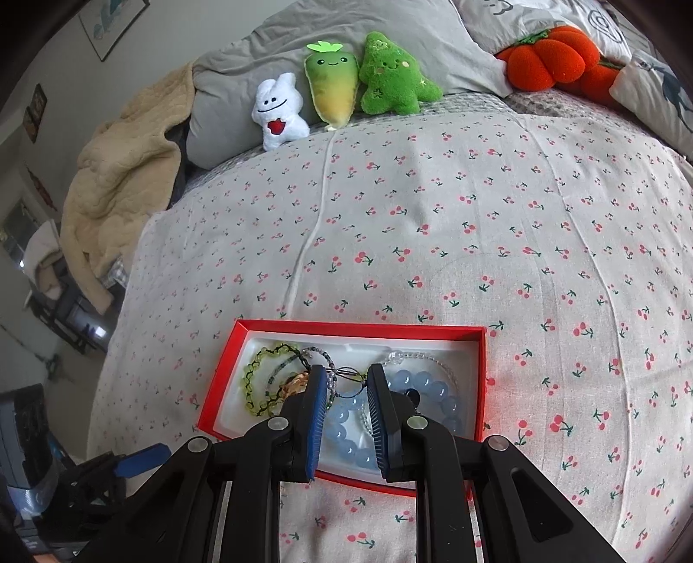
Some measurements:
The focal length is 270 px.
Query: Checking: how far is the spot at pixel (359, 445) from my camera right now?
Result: 13.7 cm
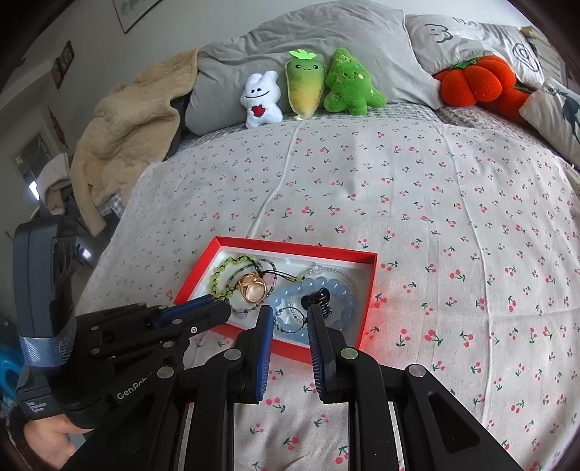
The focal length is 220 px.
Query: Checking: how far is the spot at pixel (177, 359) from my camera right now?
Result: 8.9 cm
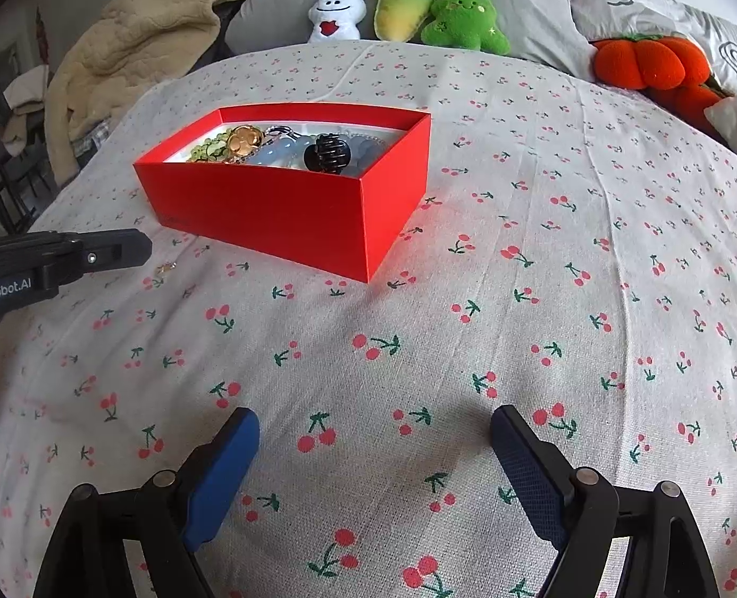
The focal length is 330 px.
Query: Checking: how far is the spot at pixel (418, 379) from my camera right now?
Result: 11.9 cm
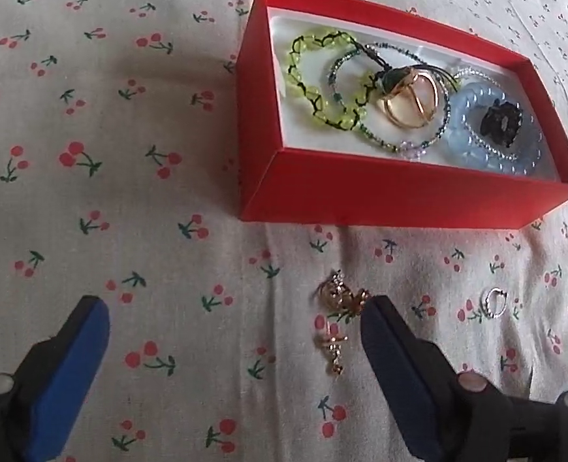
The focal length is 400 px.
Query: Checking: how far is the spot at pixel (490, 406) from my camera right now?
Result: 7.0 cm
